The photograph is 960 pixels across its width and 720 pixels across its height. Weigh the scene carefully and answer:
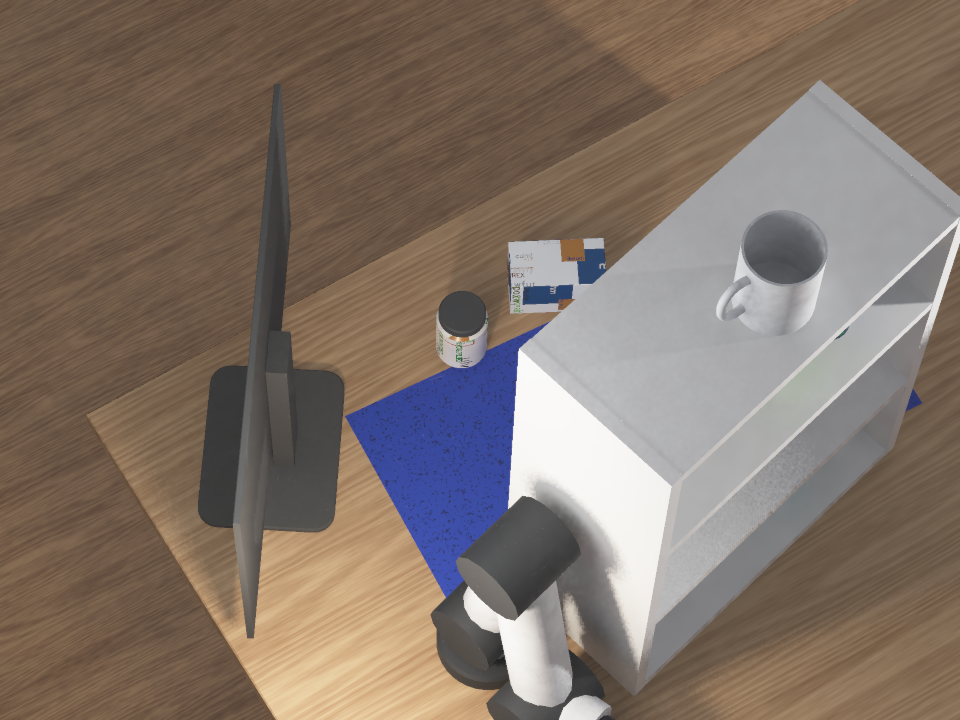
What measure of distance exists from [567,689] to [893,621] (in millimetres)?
449

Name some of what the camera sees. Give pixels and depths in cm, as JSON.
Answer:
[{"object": "jar", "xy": [461, 329], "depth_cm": 402.3}, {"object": "box", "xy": [552, 272], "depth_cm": 409.2}]

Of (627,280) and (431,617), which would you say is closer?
(627,280)

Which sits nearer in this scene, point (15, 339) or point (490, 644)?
point (490, 644)

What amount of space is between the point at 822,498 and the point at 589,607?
377 millimetres

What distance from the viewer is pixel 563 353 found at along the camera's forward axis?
134.71 inches

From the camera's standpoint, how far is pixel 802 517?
4011 millimetres

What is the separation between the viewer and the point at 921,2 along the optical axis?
4365mm

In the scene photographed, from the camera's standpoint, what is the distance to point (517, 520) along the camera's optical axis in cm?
361.5

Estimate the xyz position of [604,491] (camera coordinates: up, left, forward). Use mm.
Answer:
(-143, -135, 3518)

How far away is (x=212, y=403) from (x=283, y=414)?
203mm

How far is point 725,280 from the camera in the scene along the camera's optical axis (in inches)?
136.35

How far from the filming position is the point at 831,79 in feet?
14.139

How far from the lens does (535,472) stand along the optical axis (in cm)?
364.6

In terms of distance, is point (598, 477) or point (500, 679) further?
point (500, 679)

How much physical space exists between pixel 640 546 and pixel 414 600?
503mm

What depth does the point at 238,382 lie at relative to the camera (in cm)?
408.7

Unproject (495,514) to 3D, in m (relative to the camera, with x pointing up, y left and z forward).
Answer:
(-0.192, -0.019, 4.025)
